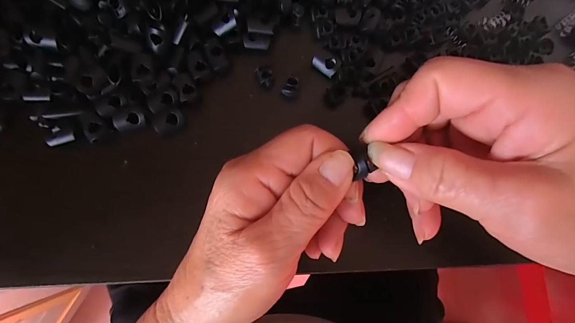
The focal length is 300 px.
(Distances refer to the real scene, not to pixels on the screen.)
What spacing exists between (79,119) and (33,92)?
1.49 inches

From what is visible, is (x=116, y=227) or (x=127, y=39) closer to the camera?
(x=127, y=39)

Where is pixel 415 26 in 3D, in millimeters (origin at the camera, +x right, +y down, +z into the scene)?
(97, -102, 230)

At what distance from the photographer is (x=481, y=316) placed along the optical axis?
3.287 feet

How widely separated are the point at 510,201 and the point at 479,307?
1.163 meters

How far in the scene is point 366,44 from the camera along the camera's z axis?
0.224 metres

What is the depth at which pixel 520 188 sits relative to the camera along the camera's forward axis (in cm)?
10.6

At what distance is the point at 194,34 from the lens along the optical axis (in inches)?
8.24

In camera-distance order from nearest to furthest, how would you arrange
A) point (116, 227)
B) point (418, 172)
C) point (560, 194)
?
point (560, 194), point (418, 172), point (116, 227)

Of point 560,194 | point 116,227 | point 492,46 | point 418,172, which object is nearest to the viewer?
point 560,194

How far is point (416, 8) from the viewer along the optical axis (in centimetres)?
23.6

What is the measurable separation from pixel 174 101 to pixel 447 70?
165 millimetres

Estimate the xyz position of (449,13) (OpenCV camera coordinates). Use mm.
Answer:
(125, -115, 235)

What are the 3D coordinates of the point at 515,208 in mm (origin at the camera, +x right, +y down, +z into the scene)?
(80, 16, 107)

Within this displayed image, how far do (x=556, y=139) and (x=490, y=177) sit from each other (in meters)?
0.024

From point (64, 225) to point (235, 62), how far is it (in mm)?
200

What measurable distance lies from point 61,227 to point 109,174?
57 millimetres

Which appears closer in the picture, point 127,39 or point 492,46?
point 127,39

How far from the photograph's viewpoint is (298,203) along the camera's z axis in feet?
0.433

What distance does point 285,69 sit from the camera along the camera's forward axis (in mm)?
224

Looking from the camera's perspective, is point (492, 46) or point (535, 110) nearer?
point (535, 110)

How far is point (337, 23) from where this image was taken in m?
0.228

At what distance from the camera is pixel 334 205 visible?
13.8 cm
